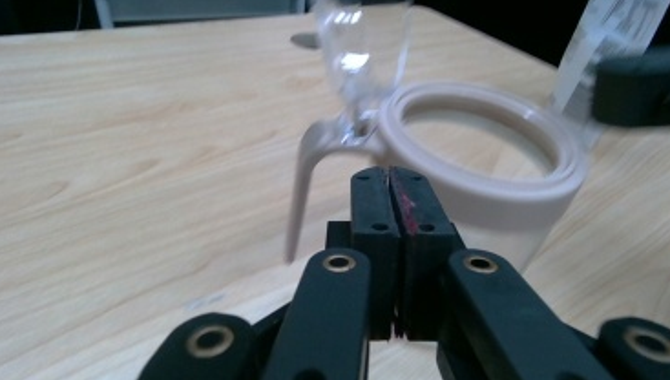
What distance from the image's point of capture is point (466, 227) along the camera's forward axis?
13.1cm

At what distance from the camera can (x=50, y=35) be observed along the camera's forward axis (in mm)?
375

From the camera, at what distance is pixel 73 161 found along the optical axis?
9.75 inches

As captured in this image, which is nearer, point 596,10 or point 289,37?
point 596,10

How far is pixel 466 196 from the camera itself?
12.3cm

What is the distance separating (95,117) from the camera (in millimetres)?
284

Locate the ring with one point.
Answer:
(484, 187)

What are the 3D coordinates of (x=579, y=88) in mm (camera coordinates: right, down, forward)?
(208, -86, 327)

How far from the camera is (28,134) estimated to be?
0.859 feet

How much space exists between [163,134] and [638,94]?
26.8 cm

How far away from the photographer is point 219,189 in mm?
244

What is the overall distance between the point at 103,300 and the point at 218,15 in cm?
162.0

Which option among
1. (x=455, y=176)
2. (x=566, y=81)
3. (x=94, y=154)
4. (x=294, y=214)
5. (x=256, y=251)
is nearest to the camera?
(x=455, y=176)

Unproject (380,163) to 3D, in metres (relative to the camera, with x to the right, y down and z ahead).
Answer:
(0.016, -0.009, 0.138)

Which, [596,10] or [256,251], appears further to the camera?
[596,10]

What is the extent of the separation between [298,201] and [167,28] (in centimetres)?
36.0

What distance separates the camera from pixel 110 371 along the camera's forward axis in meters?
0.158

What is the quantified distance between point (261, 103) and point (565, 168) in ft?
0.811
